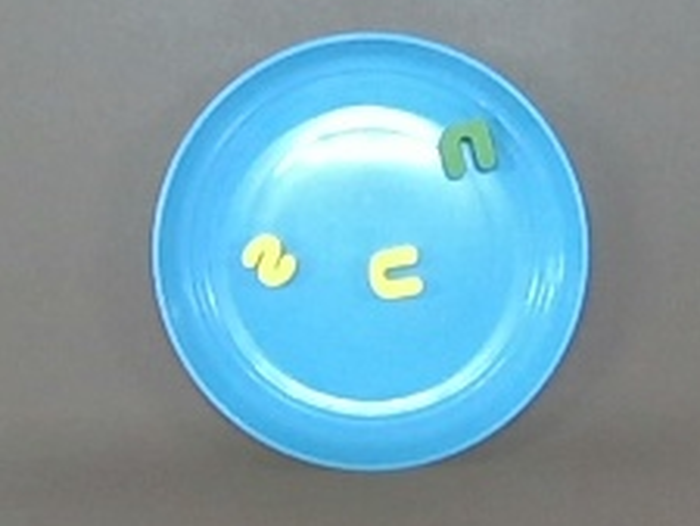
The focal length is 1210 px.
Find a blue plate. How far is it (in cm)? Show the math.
Location: (346, 371)
Edge pixels: (371, 35), (371, 471)
Size in the image = 471 − 35 = 436 px
True size ≈ 19.8 cm
Depth = focal length × true size ÷ size in the image = 1210 × 19.8 ÷ 436 = 54.9 cm
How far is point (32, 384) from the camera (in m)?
0.58
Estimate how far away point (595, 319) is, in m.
0.58
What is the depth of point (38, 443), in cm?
58.9
